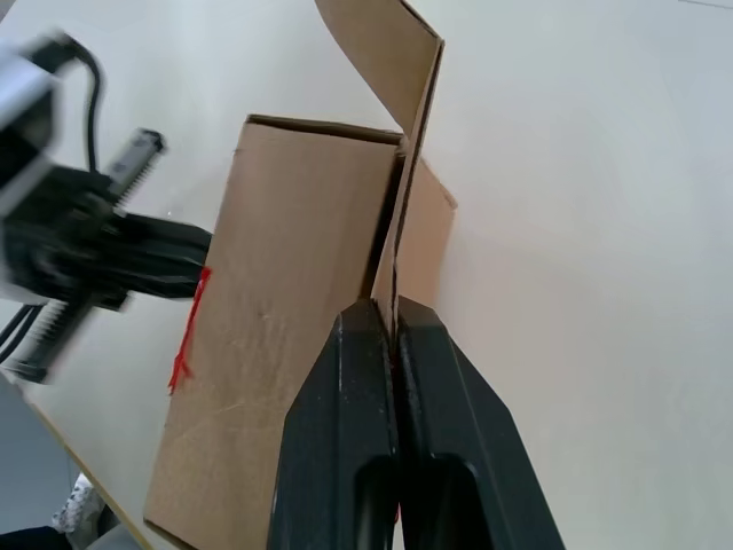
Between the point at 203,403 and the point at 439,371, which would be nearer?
the point at 439,371

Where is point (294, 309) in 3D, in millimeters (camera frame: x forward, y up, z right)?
(122, -10, -18)

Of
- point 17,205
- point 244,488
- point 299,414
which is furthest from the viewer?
point 17,205

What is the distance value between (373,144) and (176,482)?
0.109 meters

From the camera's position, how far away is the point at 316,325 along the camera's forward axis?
11.9cm

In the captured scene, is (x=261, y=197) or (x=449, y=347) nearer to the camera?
(x=449, y=347)

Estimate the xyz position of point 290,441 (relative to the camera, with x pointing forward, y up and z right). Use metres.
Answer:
(0.059, -0.022, -0.009)

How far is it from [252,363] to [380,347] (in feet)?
0.209

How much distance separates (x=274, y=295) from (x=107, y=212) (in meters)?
0.113

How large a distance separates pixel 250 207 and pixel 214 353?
0.142 ft

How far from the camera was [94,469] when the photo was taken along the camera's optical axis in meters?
0.284

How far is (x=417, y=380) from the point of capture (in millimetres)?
65

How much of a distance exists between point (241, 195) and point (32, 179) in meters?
0.099

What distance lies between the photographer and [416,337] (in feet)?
0.236

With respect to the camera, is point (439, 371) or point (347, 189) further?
point (347, 189)

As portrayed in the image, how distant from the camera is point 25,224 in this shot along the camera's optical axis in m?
0.173

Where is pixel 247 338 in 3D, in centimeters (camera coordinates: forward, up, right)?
(12.6, -1.8, -3.2)

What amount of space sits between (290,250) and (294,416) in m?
0.071

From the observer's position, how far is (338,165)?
0.408 feet

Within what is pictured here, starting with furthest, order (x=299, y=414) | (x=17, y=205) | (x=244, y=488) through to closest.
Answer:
(x=17, y=205) > (x=244, y=488) > (x=299, y=414)

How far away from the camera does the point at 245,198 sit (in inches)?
5.28

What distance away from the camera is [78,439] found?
293 millimetres

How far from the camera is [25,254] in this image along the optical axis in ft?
0.583
